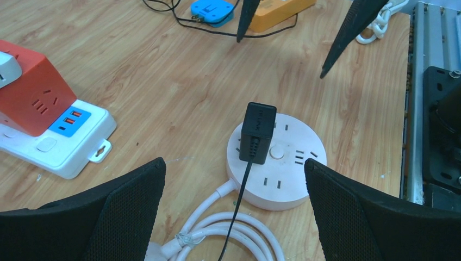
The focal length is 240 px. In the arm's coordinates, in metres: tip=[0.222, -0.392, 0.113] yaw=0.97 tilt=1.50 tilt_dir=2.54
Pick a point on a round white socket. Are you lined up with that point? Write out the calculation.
Round white socket: at (275, 190)
Going straight down, the gripper lands at: (232, 209)
Error right in the picture ≈ 0.040 m
Error up in the picture ≈ 0.011 m
Picture right, in the arm's axes = (cos(yaw), sin(yaw)) = (cos(0.97), sin(0.97)) = (0.565, 0.825)
Picture up, in the arm's axes = (-sin(yaw), cos(yaw)) = (-0.825, 0.565)
Move = error right × picture right + error up × picture up = 0.040 × (0.565, 0.825) + 0.011 × (-0.825, 0.565) = (0.014, 0.039) m
Goal = tip + move = (0.222, -0.392) + (0.014, 0.039) = (0.236, -0.353) m
Length of the move = √(0.014² + 0.039²) = 0.041 m
Lined up (within 0.02 m)? 0.041 ≥ 0.02, so no
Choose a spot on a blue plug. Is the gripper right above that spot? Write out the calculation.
Blue plug: at (210, 11)
Going straight down, the gripper lands at: (232, 209)
Error right in the picture ≈ -0.043 m
Error up in the picture ≈ 0.323 m
Picture right, in the arm's axes = (cos(yaw), sin(yaw)) = (cos(0.97), sin(0.97)) = (0.565, 0.825)
Picture up, in the arm's axes = (-sin(yaw), cos(yaw)) = (-0.825, 0.565)
Move = error right × picture right + error up × picture up = -0.043 × (0.565, 0.825) + 0.323 × (-0.825, 0.565) = (-0.291, 0.147) m
Goal = tip + move = (0.222, -0.392) + (-0.291, 0.147) = (-0.069, -0.245) m
Length of the move = √((-0.291)² + 0.147²) = 0.326 m
Lined up (within 0.02 m)? 0.326 ≥ 0.02, so no
